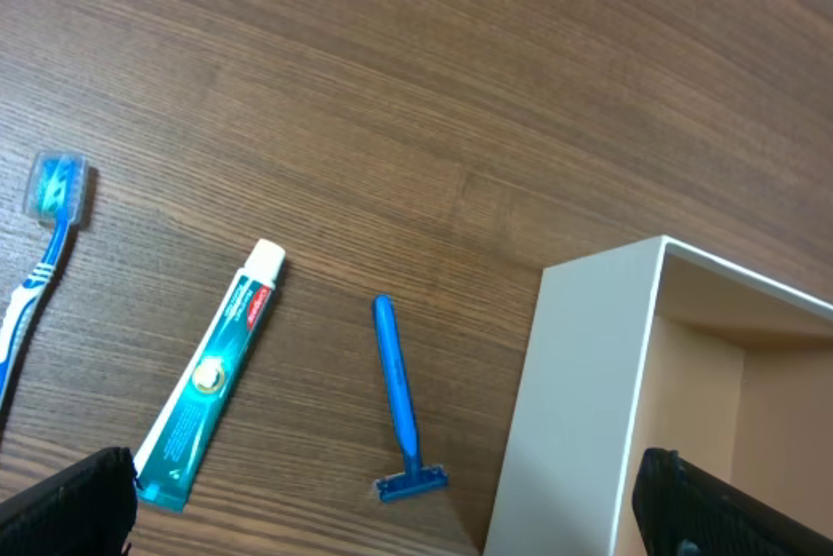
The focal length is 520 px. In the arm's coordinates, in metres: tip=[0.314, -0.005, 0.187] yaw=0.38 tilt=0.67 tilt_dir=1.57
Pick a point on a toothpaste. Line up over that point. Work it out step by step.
Toothpaste: pixel (169, 457)
Spot straight below the gripper: (282, 406)
Offset right in the image ≈ -0.056 m
Offset up in the image ≈ -0.024 m
Image right, in the arm's axes = (cos(yaw), sin(yaw)) = (cos(0.38), sin(0.38)) = (0.929, 0.371)
Image up, in the arm's axes = (-sin(yaw), cos(yaw)) = (-0.371, 0.929)
Move = offset right · image right + offset up · image up = -0.056 · (0.929, 0.371) + (-0.024) · (-0.371, 0.929) = (-0.043, -0.043) m
New position = tip + move = (0.314, -0.005) + (-0.043, -0.043) = (0.271, -0.048) m
Distance to move = √((-0.043)² + (-0.043)²) = 0.061 m
Lined up already (within 0.02 m)? 0.061 ≥ 0.02, so no
